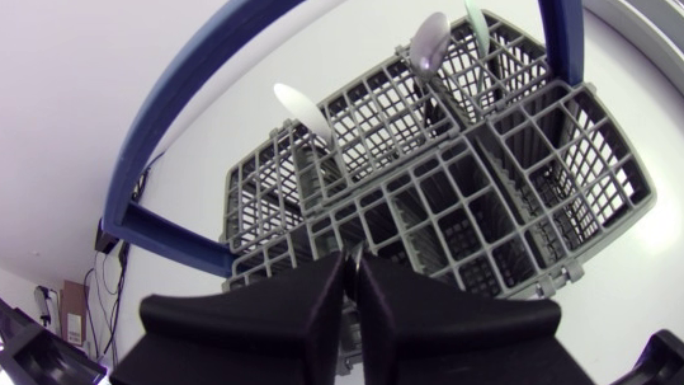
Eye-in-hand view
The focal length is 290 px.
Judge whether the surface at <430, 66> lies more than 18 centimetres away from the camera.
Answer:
No.
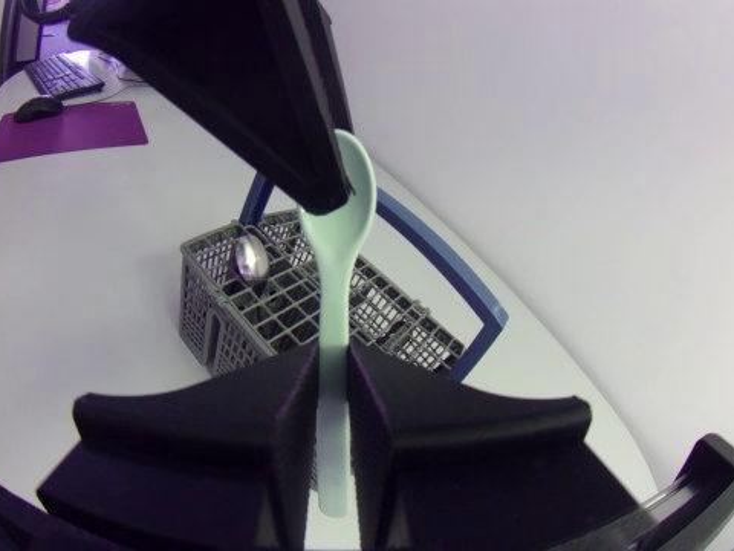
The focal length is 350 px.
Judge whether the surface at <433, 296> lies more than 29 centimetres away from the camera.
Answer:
Yes.
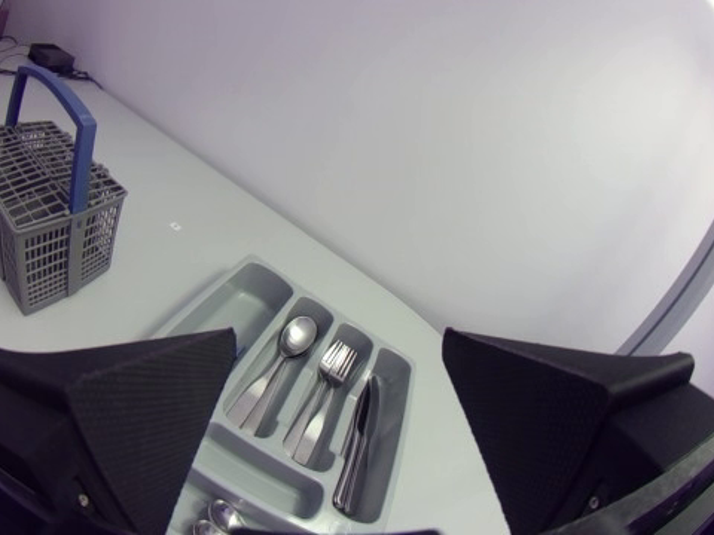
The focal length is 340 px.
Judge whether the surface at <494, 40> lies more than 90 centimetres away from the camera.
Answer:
No.
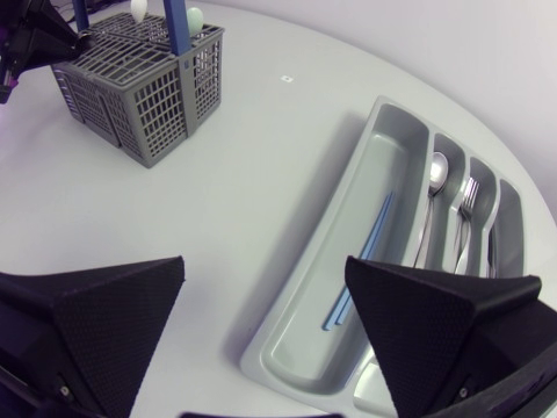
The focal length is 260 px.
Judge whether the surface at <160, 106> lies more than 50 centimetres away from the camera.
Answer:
No.
